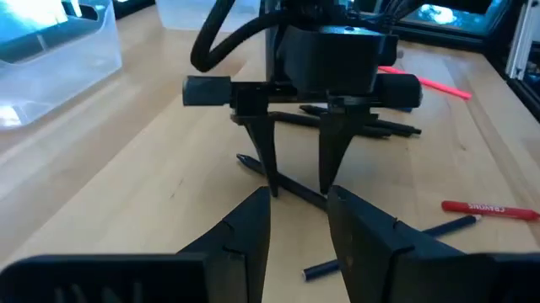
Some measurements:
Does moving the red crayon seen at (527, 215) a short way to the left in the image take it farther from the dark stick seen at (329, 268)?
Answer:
no
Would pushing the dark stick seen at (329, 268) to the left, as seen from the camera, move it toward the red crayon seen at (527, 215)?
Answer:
no
